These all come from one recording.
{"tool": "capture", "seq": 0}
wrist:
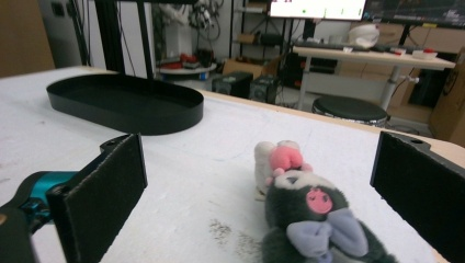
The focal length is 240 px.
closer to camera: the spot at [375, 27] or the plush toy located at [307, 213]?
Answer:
The plush toy located at [307, 213].
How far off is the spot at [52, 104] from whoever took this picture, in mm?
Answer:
395 mm.
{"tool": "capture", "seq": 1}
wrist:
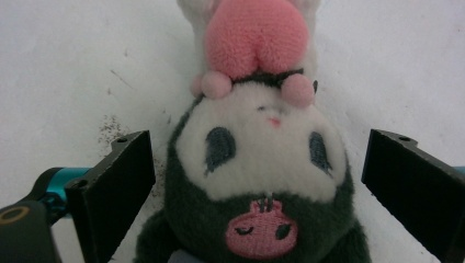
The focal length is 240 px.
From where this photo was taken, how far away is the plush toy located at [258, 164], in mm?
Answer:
59 mm.
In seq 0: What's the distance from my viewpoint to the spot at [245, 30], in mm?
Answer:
3205 mm.
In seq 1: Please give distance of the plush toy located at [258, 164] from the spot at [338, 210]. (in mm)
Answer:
25 mm.
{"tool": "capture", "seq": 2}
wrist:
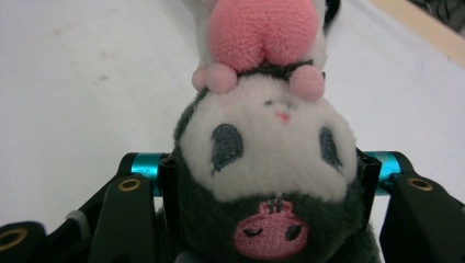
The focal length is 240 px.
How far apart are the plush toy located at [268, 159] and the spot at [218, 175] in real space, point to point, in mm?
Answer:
14 mm.
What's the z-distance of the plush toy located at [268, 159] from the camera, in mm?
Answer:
64 mm.
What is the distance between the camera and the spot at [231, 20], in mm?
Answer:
63 mm.
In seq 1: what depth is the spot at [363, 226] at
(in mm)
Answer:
108 mm.
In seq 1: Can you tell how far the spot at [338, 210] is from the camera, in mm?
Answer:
63 mm.
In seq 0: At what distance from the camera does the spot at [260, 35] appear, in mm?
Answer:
2986 mm.
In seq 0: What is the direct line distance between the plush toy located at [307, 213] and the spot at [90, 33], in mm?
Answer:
1692 mm.
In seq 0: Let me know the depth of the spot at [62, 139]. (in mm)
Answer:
315 mm.
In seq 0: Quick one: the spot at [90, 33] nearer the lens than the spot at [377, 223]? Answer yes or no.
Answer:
No.
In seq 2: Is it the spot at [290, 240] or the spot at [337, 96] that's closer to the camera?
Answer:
The spot at [290, 240].
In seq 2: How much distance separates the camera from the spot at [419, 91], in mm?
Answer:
248 mm.
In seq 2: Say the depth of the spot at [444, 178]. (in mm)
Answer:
207 mm.
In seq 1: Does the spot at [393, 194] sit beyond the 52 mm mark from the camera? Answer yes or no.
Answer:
Yes.
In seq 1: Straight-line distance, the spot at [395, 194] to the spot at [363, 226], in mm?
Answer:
40 mm.
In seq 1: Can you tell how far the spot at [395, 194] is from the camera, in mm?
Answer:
76 mm.
